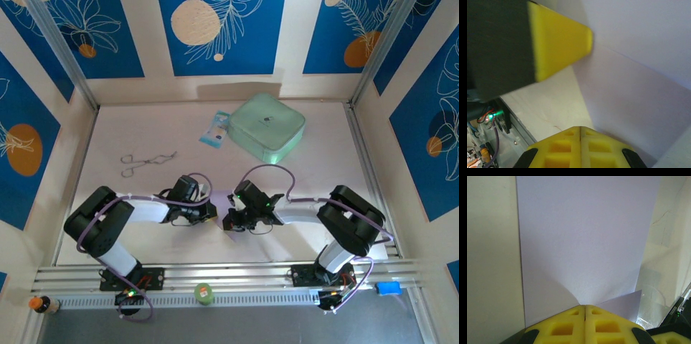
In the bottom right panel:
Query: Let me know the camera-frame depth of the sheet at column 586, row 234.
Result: 7.6 cm
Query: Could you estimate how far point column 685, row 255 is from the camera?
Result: 29.2 cm
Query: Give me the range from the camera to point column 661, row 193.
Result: 12.4 cm
